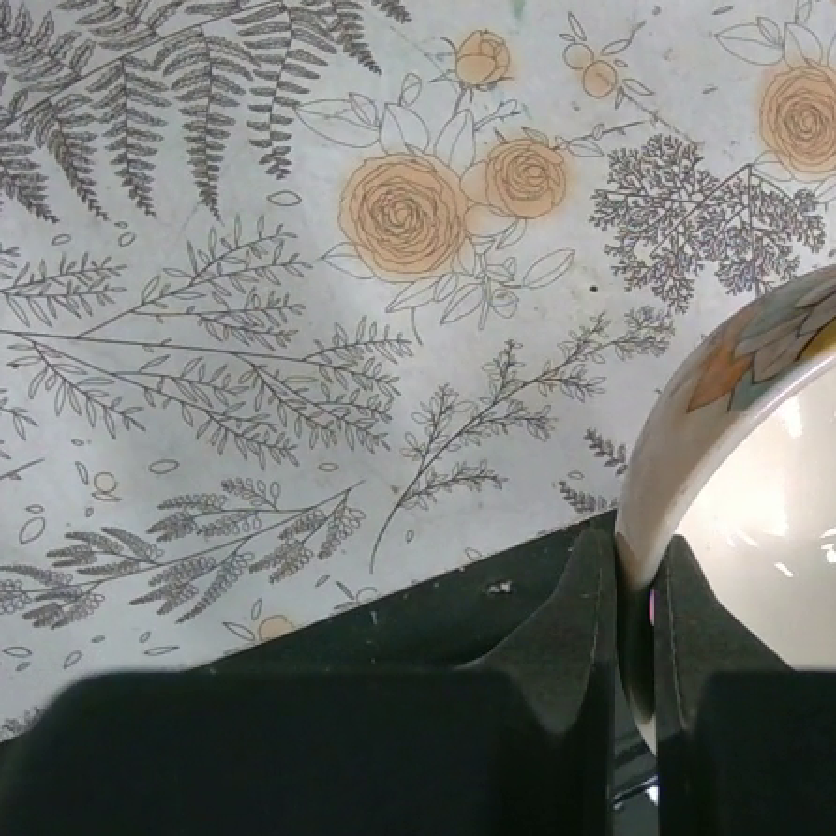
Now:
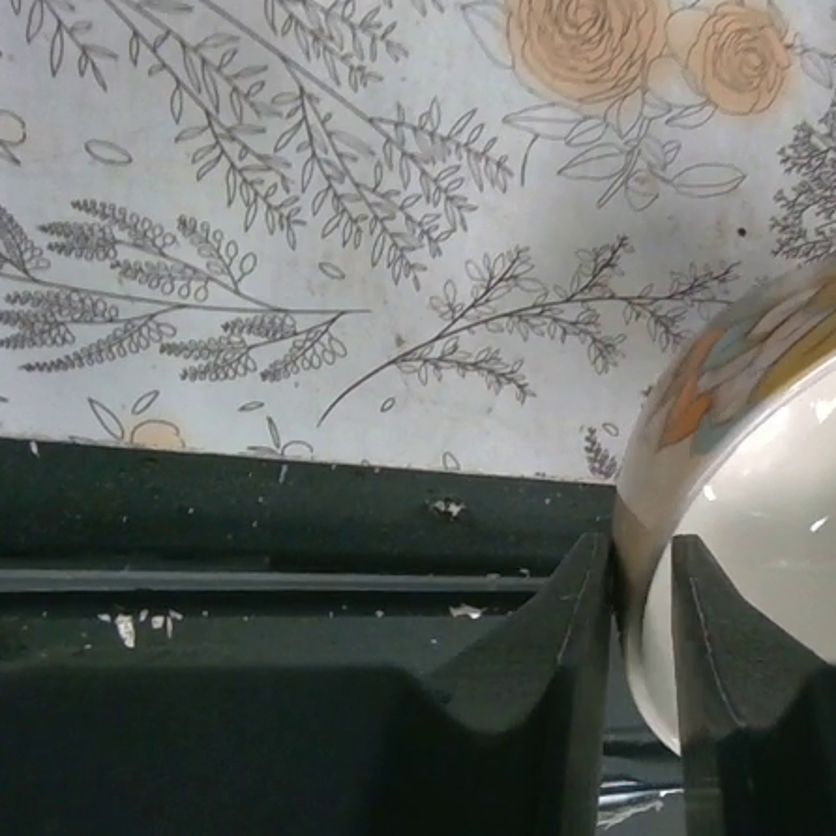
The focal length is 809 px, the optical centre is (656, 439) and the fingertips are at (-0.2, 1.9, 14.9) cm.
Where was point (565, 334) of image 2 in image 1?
[505, 427]
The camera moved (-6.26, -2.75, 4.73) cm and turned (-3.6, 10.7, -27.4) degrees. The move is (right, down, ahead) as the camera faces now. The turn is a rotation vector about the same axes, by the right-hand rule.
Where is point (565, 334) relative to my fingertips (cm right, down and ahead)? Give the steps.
In image 1: (505, 427)
Lens distortion: small
With the camera's turn undone = (505, 427) rotated by (3.6, -10.7, 27.4) degrees = (382, 267)
Shift in x = 382 - 565 = -183 px
Pixels from centre = 382 - 656 = -274 px
Depth = (focal length · move right - pixels from centre · move ahead) / shift = (809 · (-6.26) - (-274) · 4.73) / (-183) = (-5064.34 - (-1296.02)) / (-183) = -3768.32 / (-183) = 20.6 cm
Right of the camera = (x - centre x) · depth / focal length = (565 - 656) · 20.6 / 809 = -2.3 cm
Down from the camera = (y - centre y) · depth / focal length = (334 - 439) · 20.6 / 809 = -2.7 cm
From the fingertips = (right, down, depth) - fingertips = (-2.3, -2.7, 20.6) - (-0.2, 1.9, 14.9) = (-2.1, -4.6, 5.7) cm
Between the fingers? no
